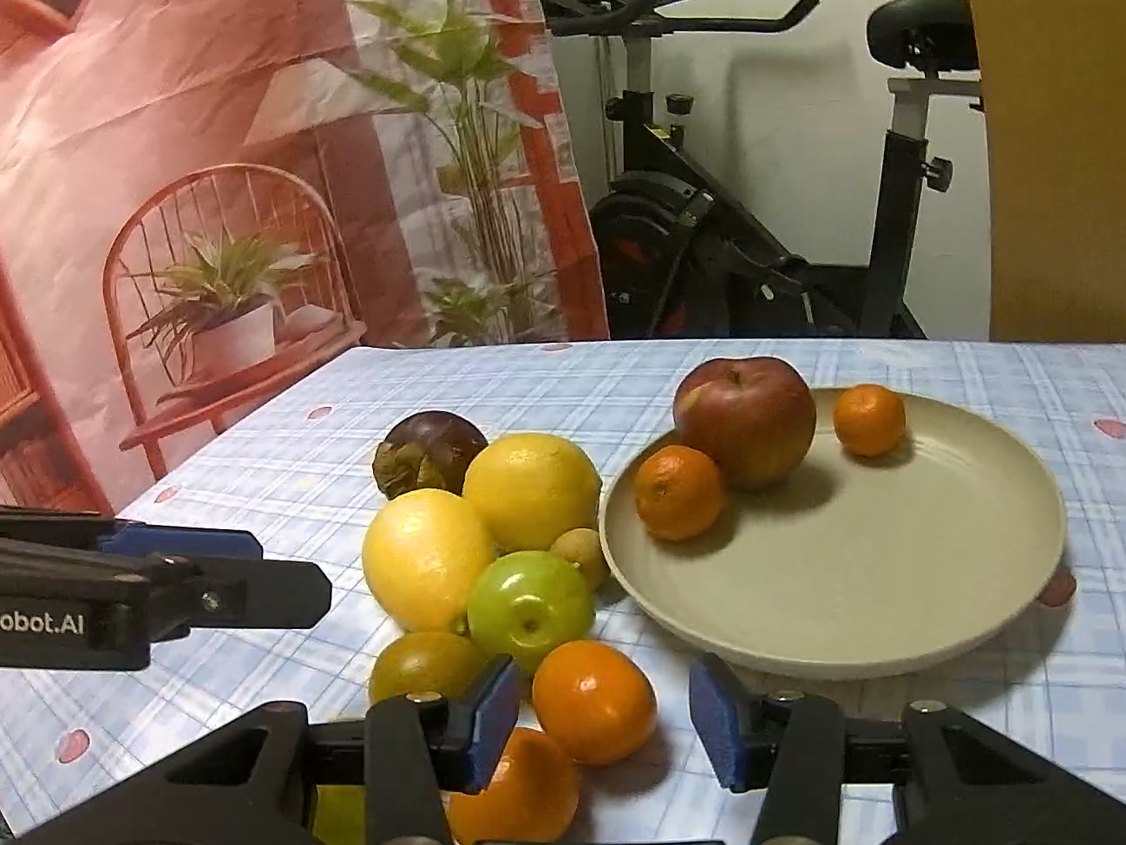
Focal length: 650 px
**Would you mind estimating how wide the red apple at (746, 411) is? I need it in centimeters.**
6.4 cm

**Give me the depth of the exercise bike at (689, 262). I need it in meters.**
1.175 m

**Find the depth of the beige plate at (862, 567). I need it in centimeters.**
24.2 cm

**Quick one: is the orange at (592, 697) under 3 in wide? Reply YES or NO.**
YES

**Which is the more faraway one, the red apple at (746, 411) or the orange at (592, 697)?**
The red apple

